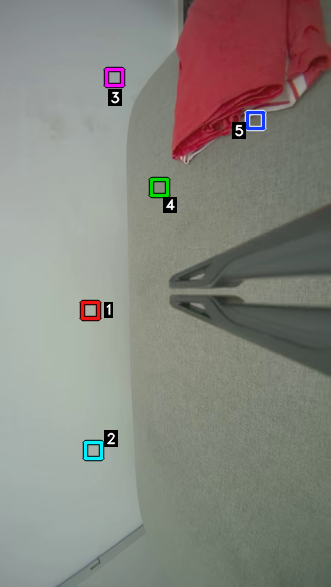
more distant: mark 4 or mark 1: mark 1
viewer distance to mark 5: 22.9 cm
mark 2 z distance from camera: 69.8 cm
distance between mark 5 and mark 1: 55.8 cm
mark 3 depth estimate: 59.2 cm
